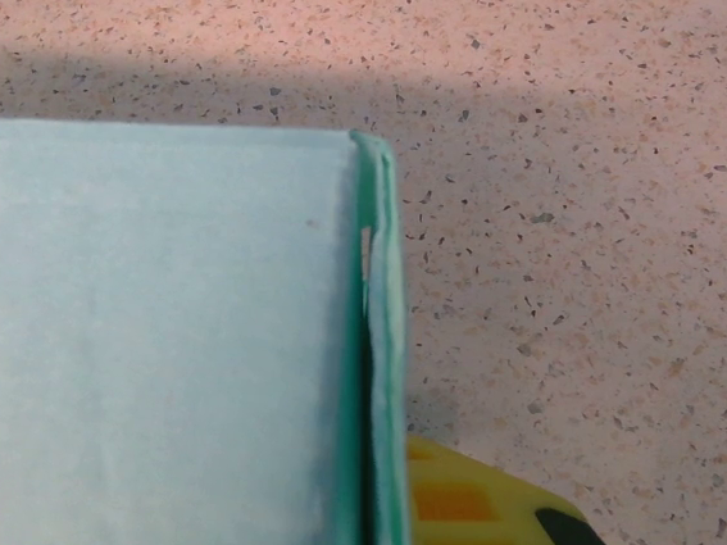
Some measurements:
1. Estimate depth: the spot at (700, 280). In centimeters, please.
15.7
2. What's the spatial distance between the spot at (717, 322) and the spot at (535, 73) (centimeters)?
10.3
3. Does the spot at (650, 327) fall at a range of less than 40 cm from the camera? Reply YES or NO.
YES.
